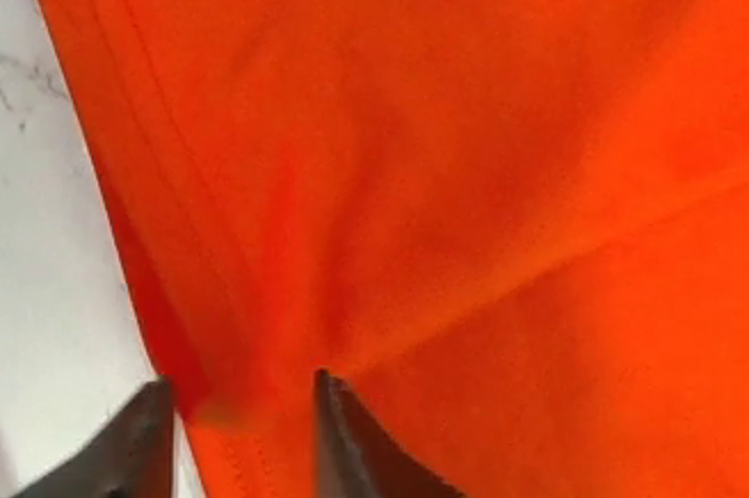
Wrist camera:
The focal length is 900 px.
Q: Compute the lateral displacement of the orange cloth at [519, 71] from the center of the fingertips.
A: 60 mm right
